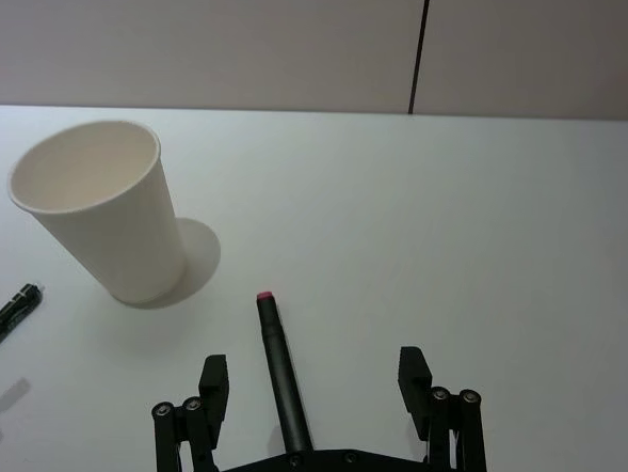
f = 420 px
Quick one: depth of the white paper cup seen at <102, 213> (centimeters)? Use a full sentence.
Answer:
The white paper cup seen at <102, 213> lies at roughly 22.6 centimeters from the camera.
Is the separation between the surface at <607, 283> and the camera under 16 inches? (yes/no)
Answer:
yes
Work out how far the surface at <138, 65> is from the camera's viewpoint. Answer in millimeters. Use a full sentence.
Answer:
The estimated depth of the surface at <138, 65> from the camera is 452 millimeters.
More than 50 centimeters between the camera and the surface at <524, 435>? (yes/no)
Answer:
no
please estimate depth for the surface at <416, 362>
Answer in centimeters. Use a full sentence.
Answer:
From the viewpoint of this photo, the surface at <416, 362> is 15.7 centimeters away.
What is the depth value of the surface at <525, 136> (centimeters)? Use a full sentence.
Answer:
The z-distance from the camera to the surface at <525, 136> is 42.0 centimeters.
